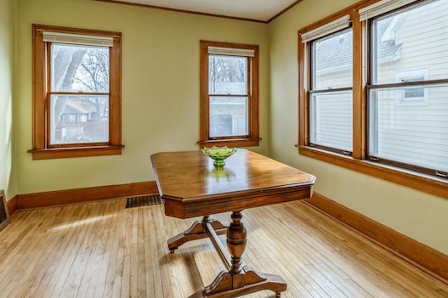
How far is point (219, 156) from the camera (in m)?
2.04
